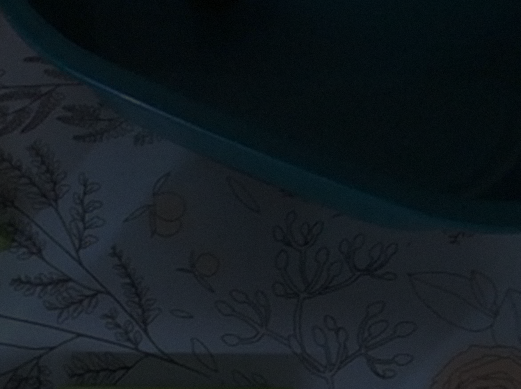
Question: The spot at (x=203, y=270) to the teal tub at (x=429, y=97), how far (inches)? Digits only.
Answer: 3

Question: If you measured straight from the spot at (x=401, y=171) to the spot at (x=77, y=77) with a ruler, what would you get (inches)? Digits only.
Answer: 4

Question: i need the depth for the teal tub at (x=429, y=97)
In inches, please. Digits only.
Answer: 8

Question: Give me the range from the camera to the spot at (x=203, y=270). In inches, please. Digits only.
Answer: 8

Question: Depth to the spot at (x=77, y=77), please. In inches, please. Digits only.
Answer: 6

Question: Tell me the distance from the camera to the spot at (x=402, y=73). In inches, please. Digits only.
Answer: 8

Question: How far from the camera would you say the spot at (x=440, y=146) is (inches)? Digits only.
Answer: 8

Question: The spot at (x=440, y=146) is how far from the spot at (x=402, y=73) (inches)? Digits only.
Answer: 1

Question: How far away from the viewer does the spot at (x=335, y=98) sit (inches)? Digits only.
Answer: 8

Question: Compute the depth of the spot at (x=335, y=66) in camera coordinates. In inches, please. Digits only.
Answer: 8

